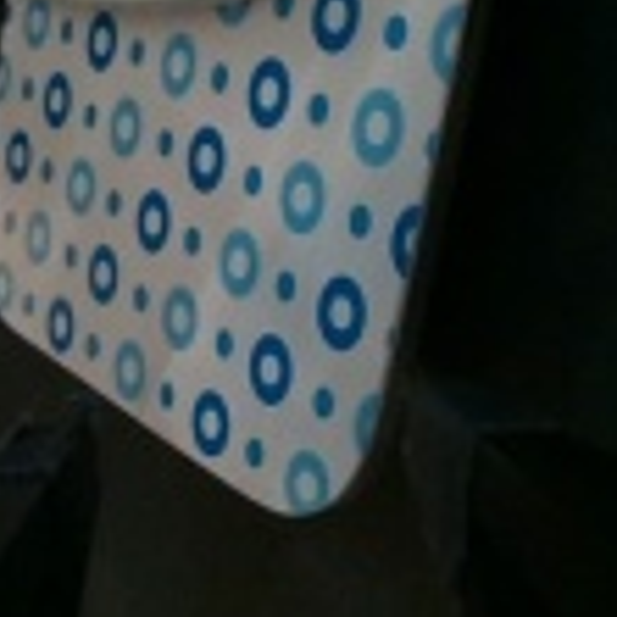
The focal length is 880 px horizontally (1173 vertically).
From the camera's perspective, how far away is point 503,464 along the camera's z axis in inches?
4.41

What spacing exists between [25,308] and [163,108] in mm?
53

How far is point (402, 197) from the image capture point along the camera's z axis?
0.138 m

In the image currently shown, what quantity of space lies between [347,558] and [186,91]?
0.079 metres

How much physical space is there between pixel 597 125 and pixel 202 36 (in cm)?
7.0

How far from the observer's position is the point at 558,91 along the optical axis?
0.524ft

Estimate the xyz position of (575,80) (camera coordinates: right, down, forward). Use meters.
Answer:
(0.046, -0.030, 0.158)

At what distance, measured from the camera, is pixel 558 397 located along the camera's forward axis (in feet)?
0.524

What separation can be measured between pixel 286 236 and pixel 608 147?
0.184 feet

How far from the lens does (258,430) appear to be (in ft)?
0.503

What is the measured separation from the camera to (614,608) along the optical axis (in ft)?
0.291

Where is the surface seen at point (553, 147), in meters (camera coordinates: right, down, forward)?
(0.043, -0.021, 0.161)

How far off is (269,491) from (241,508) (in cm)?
5.0

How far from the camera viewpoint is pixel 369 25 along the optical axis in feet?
0.463

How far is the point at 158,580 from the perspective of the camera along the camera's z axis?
21.4 centimetres

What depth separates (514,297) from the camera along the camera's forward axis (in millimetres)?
164

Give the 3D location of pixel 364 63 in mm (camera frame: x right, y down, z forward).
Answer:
(9, -29, 142)
